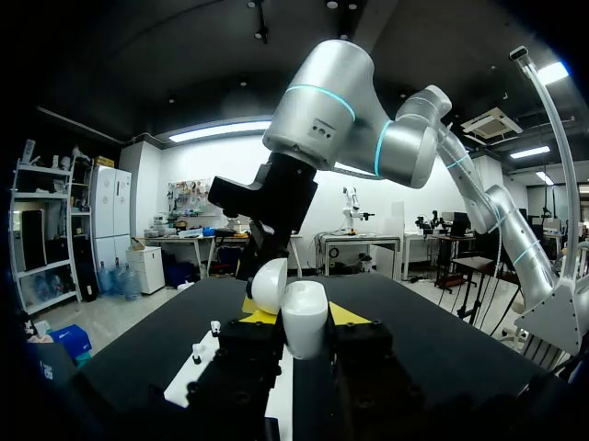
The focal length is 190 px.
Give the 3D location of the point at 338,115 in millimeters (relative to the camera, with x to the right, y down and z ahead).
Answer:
(33, -129, 186)

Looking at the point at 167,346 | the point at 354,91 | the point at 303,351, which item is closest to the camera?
the point at 303,351

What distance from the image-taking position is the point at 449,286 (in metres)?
2.275

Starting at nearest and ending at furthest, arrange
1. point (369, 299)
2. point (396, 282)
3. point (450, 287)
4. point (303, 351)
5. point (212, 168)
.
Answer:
1. point (303, 351)
2. point (369, 299)
3. point (396, 282)
4. point (450, 287)
5. point (212, 168)

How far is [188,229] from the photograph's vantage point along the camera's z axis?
2.983m

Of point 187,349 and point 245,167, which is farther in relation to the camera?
point 245,167

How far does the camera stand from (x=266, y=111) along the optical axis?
8.937 ft

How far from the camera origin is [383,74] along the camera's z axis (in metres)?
2.206

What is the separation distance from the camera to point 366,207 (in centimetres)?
316.1

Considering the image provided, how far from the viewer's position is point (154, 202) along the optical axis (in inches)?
111.44

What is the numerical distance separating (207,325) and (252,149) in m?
3.251

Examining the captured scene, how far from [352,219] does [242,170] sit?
1.955m

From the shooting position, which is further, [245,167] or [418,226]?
[245,167]

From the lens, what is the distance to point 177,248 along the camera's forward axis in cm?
283.6

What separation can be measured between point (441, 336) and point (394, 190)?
130.94 inches

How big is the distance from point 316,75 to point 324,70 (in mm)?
13

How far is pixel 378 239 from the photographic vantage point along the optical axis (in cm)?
228.7

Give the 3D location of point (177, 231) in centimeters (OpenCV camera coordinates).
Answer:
(-213.0, 0.9, 265.0)

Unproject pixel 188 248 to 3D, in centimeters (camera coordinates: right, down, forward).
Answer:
(-204.4, 29.2, 285.9)

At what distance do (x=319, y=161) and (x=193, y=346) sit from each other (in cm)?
29.4

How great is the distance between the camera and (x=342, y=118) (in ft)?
0.623

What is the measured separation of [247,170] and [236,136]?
727 millimetres

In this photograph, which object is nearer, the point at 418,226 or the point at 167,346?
the point at 167,346
